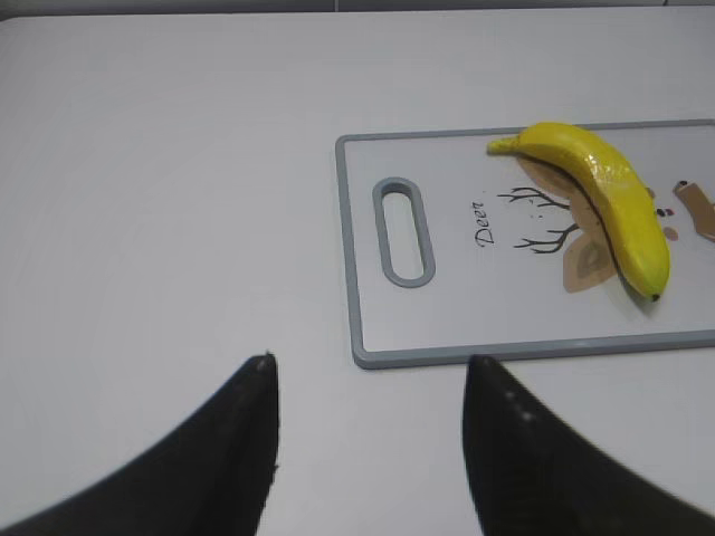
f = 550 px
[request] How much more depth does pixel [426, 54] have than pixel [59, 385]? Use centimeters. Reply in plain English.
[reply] 23.2 cm more distance.
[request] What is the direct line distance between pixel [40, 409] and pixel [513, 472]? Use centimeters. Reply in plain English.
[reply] Roughly 35.3 cm.
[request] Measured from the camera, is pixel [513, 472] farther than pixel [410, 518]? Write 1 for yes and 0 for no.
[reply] 0
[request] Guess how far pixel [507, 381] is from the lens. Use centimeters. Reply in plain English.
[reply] About 10.4 cm.
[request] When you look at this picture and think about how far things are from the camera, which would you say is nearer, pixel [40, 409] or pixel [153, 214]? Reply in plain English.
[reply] Pixel [40, 409].
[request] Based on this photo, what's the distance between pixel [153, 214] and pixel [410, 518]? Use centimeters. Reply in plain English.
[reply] About 30.2 cm apart.
